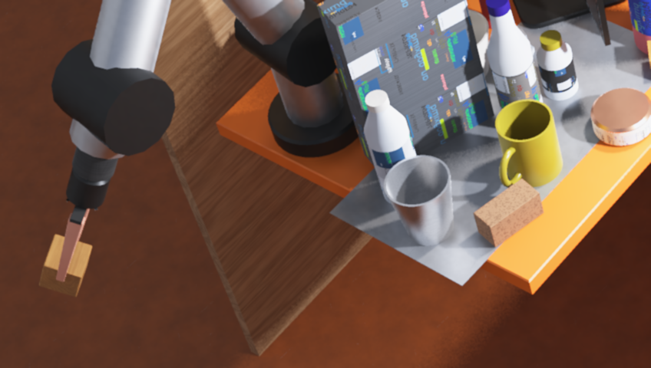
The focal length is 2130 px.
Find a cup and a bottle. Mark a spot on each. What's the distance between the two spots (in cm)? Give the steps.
Cup: at (422, 198), depth ≈ 291.6 cm
Bottle: at (510, 57), depth ≈ 288.7 cm
Gap in the image plane ≈ 22.4 cm
Depth gap = 291.6 - 288.7 = 2.9 cm
Total distance = √(gap in the image plane² + depth gap²) = √(22.4² + 2.9²) = 22.6 cm
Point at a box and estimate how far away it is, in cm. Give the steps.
Pixel: (508, 212)
Edges: (479, 233), (537, 191)
Size in pixels = √((537 - 479)² + (233 - 191)²) = 72 px
Actual size ≈ 9.6 cm
Distance from the camera = focal length × actual size / size in pixels = 2130 × 9.6 / 72 = 284.0 cm
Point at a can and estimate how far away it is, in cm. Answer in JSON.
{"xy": [622, 116], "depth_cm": 292.1}
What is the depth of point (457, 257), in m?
2.868
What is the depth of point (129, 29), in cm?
265.8
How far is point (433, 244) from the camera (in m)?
2.890
